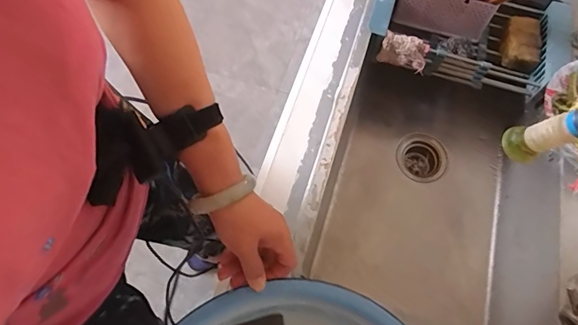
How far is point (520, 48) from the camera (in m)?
0.804
